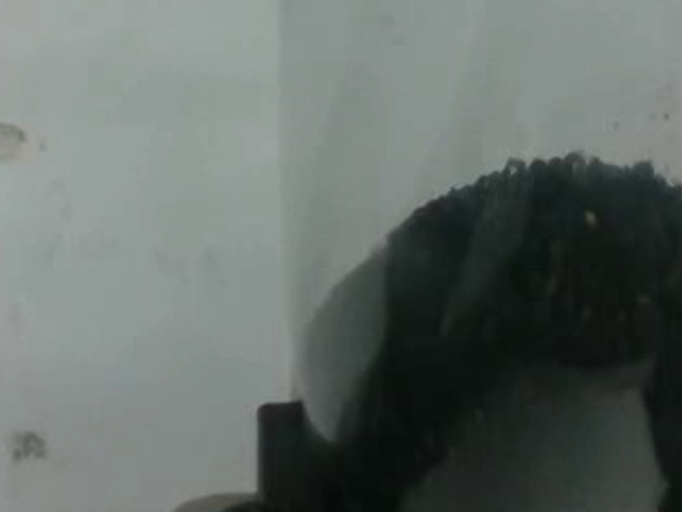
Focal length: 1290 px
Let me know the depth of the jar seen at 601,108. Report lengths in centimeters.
The jar seen at 601,108 lies at roughly 32.5 centimeters from the camera.
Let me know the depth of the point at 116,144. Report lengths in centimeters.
The point at 116,144 lies at roughly 34.2 centimeters from the camera.
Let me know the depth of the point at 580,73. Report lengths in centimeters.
The point at 580,73 lies at roughly 32.8 centimeters from the camera.
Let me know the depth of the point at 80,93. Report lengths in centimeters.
The point at 80,93 lies at roughly 35.4 centimeters from the camera.
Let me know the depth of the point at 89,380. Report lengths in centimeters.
The point at 89,380 lies at roughly 29.8 centimeters from the camera.
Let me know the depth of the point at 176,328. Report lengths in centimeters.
The point at 176,328 lies at roughly 30.6 centimeters from the camera.
